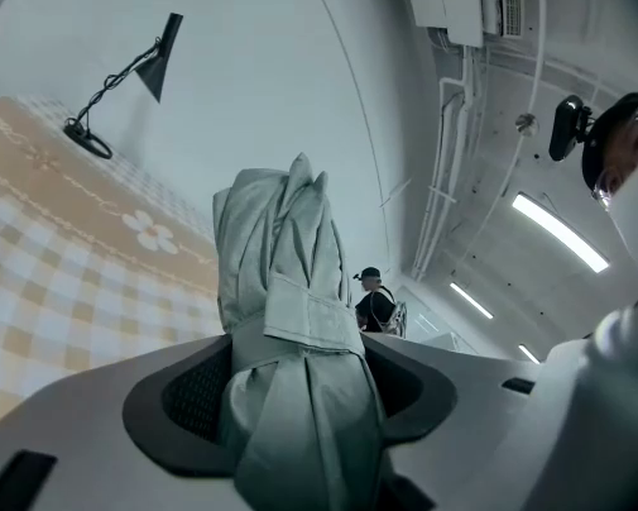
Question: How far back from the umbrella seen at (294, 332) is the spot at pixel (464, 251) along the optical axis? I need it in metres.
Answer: 2.510 meters

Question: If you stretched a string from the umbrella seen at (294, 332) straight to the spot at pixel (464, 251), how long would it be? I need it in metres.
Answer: 3.345 meters

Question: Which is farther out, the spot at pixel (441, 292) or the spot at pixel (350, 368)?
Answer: The spot at pixel (441, 292)

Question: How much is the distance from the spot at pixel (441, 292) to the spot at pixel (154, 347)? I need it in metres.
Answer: 4.156 meters

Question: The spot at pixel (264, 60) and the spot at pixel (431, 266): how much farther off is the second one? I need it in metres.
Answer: 2.802 meters

